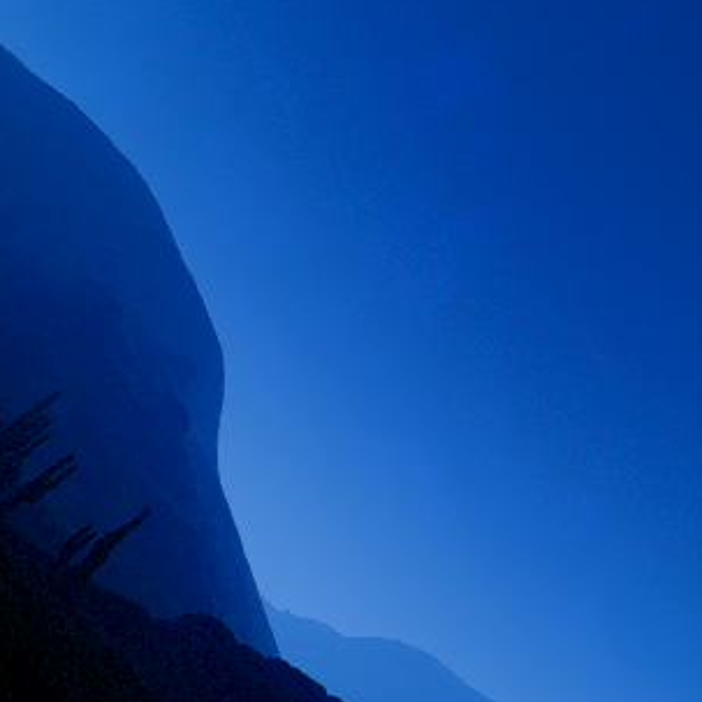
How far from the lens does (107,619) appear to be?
34.9m

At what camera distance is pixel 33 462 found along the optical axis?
66.7 m

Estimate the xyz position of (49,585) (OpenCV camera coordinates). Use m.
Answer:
(-9.52, 7.58, 26.81)

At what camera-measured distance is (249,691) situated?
3486 cm

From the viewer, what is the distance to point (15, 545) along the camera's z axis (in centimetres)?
2864

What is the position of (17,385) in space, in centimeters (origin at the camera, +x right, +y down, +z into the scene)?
(-2795, 271, 7034)

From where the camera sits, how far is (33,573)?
27.3 meters

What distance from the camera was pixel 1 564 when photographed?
19.1m

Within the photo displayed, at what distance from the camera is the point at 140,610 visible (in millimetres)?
35961

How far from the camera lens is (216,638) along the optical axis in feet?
133

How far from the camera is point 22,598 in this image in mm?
16229

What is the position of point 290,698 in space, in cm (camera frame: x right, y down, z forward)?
(-237, 1573, 3554)
